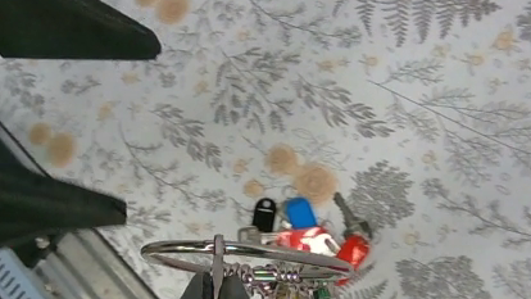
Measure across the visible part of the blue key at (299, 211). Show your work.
Actual span ≈ 2.9 cm
Endpoints: (294, 198), (305, 227)
Span in the image = √((305 − 294)² + (227 − 198)²) = 31 px
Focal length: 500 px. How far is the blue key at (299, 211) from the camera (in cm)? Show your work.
Distance = focal length × actual span / span in the image = 500 × 2.9 / 31 = 46.8 cm
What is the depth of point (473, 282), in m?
0.403
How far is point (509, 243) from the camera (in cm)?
40.0
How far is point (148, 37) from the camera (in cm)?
17.7
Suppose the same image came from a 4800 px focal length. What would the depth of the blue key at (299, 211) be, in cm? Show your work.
Distance = focal length × actual span / span in the image = 4800 × 2.9 / 31 = 449.0 cm
